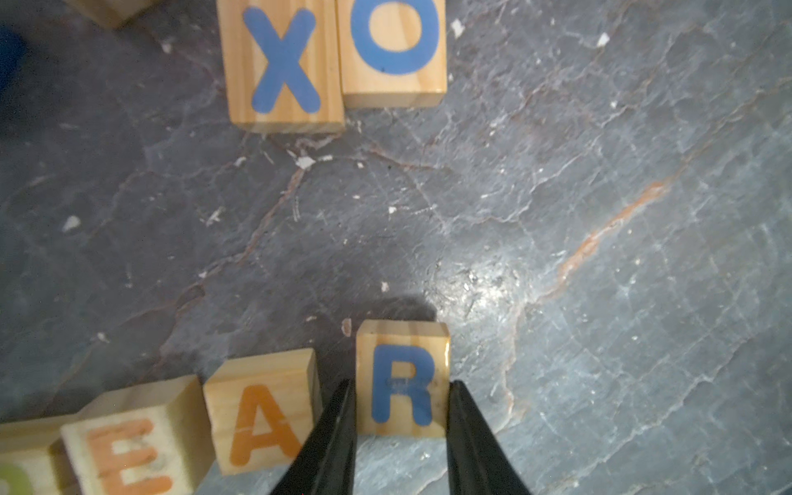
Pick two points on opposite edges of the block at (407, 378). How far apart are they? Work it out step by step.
Real size ≈ 2.9 cm
Opposite edges: (356, 377), (448, 379)
Size in the image = √((448 - 356)² + (379 - 377)²) = 92 px
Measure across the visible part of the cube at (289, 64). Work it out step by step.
Real size ≈ 2.9 cm
Opposite edges: (225, 70), (339, 61)
Size in the image = √((339 - 225)² + (70 - 61)²) = 114 px
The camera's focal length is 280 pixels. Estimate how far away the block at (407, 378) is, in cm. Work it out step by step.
Depth = focal length · real size / size in the image = 280 · 2.9 / 92 = 8.8 cm
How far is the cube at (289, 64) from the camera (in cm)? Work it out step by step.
Depth = focal length · real size / size in the image = 280 · 2.9 / 114 = 7.1 cm
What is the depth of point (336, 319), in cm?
9.8
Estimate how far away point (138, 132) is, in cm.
8.3
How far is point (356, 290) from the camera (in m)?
0.098
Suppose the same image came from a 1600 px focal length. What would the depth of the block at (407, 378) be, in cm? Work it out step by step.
Depth = focal length · real size / size in the image = 1600 · 2.9 / 92 = 50.4 cm
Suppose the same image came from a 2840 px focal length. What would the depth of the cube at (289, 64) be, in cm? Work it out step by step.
Depth = focal length · real size / size in the image = 2840 · 2.9 / 114 = 72.2 cm
